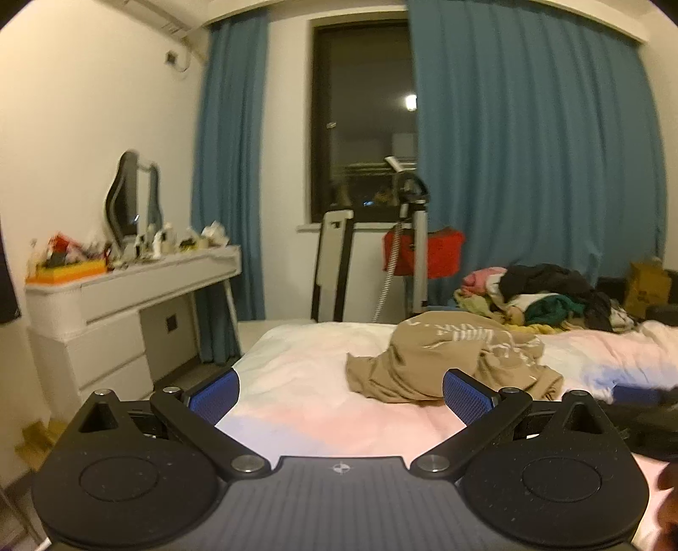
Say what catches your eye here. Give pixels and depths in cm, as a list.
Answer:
- tripod stand (419,238): 123.4 cm
- bed (305,403): 45.1 cm
- white dresser (127,305): 104.4 cm
- crumpled tan garment (449,360): 52.4 cm

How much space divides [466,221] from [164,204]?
186.8cm

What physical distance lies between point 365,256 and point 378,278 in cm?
15.9

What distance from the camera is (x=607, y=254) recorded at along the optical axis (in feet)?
4.29

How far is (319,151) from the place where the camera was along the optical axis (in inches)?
77.79

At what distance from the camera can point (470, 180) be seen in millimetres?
1567

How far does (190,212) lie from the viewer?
6.629ft

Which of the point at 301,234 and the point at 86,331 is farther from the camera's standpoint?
the point at 301,234

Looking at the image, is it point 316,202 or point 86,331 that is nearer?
point 86,331

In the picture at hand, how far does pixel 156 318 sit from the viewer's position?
5.668 ft

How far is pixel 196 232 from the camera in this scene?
2028 mm

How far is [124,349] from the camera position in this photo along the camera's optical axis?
3.335ft

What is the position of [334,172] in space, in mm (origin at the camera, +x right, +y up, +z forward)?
(-69, 820, 2004)

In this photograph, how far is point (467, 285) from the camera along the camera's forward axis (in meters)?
1.52

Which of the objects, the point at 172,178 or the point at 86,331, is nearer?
the point at 86,331

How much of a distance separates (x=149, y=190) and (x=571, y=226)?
2472 mm

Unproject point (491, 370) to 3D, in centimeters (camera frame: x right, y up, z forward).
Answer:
(24.6, -12.8, 47.6)

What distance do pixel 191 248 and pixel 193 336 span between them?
27.66 inches
